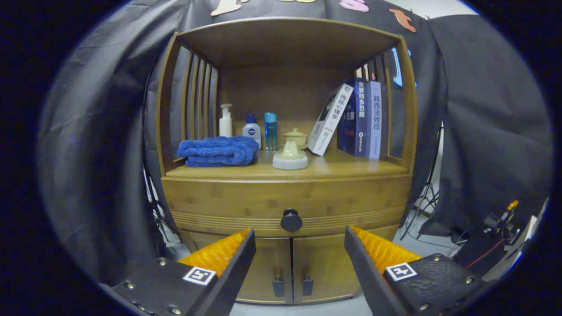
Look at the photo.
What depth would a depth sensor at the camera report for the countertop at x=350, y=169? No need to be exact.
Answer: About 358 millimetres
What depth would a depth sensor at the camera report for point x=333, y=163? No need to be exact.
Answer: About 413 millimetres
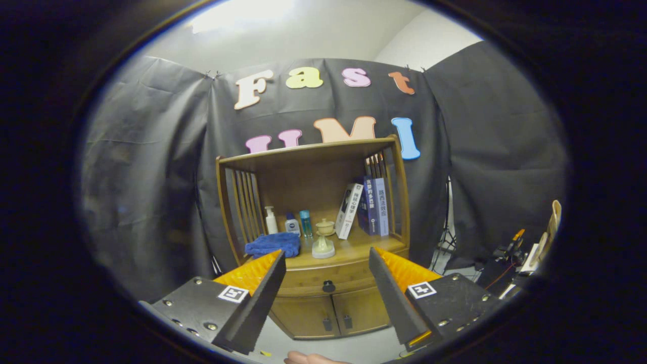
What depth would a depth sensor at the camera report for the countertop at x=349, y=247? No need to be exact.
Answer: About 539 millimetres
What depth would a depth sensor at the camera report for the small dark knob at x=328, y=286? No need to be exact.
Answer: About 399 millimetres
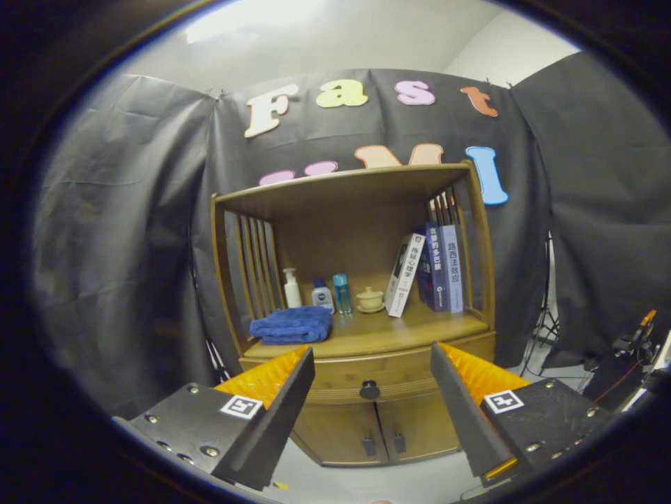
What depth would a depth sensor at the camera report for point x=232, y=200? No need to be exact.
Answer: About 464 millimetres
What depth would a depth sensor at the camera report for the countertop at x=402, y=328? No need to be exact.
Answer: About 486 millimetres
